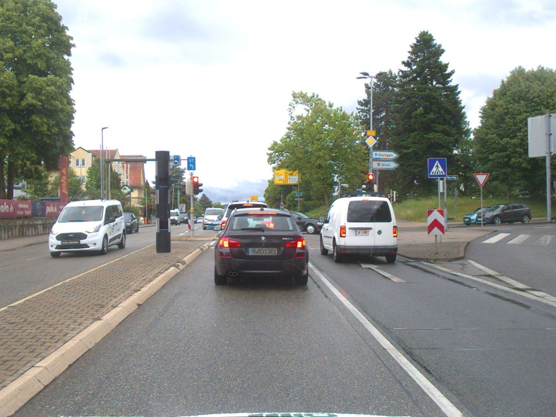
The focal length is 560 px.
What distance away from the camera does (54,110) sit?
4079 centimetres

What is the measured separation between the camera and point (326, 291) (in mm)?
10487

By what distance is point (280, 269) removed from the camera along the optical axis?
10.2 metres

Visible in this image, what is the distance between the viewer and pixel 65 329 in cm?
644

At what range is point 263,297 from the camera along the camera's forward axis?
31.9 ft

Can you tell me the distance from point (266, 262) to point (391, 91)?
72418 mm

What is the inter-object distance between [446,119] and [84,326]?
204ft

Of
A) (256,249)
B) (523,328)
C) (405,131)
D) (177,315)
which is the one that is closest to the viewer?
(523,328)

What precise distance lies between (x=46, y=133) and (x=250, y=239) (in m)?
35.1

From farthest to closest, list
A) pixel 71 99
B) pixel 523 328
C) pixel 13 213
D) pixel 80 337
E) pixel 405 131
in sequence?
pixel 405 131 > pixel 71 99 > pixel 13 213 > pixel 523 328 > pixel 80 337

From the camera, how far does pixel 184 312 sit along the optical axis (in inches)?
328

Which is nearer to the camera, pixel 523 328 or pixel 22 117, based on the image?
pixel 523 328

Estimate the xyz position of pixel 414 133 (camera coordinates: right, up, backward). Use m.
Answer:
(15.93, 8.38, -65.81)

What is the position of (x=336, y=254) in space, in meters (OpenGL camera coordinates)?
(1.66, -1.27, -16.10)

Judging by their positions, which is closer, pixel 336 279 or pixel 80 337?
pixel 80 337

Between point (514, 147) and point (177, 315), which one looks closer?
point (177, 315)

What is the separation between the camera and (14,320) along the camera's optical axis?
690cm

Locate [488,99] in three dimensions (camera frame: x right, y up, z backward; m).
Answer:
(23.33, 11.51, -62.69)

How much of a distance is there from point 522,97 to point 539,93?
5.15ft

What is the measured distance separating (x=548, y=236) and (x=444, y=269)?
50.3ft

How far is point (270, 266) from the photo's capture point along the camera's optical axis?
1016 centimetres

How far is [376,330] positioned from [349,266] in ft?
25.7

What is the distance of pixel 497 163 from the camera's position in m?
58.3
